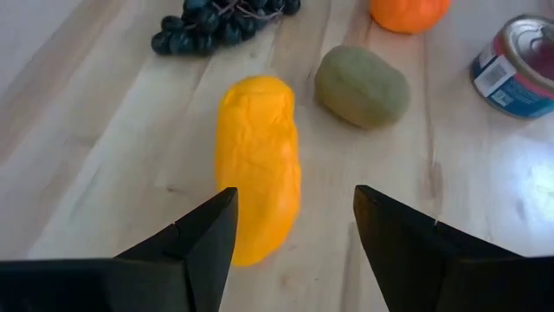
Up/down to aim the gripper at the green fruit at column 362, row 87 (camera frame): Up.
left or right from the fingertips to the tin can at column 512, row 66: Right.
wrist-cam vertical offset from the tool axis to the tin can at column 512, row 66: Up by 4 cm.
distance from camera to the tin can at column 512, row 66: 22 cm.
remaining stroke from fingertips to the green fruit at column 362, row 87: 10 cm.
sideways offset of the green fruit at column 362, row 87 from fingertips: Right by 5 cm.
